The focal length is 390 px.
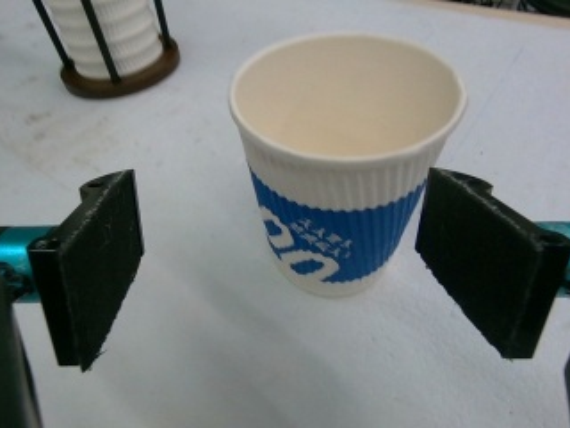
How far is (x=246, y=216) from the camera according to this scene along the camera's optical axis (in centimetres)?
21.4

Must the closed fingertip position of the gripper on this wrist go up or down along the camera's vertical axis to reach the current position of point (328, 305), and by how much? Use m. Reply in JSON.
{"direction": "down", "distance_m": 0.035}

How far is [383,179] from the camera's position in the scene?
11.4 cm

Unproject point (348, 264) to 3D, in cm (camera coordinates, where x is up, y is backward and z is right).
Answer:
(-2.0, -15.3, 2.4)

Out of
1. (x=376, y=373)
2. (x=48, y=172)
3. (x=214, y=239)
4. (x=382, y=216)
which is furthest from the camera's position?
(x=48, y=172)

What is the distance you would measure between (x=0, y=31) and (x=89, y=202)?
0.505 meters

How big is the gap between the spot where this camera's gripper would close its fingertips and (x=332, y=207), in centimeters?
2.1

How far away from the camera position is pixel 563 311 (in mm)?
173

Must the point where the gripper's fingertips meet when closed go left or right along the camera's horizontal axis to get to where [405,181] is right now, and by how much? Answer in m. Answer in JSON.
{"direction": "right", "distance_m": 0.036}

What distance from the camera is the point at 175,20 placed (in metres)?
0.411

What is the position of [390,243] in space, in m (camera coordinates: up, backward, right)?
(-0.011, -0.154, 0.040)

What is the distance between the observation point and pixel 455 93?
0.123 meters

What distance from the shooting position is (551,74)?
296 millimetres

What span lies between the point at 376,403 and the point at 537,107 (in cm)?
22.7

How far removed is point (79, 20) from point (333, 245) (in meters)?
0.264

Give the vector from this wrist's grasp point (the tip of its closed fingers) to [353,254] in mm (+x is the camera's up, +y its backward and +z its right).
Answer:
(-9, -34, 27)

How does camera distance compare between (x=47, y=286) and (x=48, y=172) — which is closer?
(x=47, y=286)

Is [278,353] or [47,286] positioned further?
[278,353]

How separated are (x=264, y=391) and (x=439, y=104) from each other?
122 millimetres

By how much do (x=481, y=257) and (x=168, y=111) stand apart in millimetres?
256

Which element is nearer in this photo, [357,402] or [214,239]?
[357,402]

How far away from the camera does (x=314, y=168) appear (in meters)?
0.110

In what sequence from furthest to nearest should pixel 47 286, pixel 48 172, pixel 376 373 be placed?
pixel 48 172 → pixel 376 373 → pixel 47 286

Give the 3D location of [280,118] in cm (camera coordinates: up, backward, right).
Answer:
(3.9, -16.1, -0.2)

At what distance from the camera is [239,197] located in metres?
0.224

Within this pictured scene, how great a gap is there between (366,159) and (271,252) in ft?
0.335

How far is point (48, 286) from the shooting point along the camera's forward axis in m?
0.066
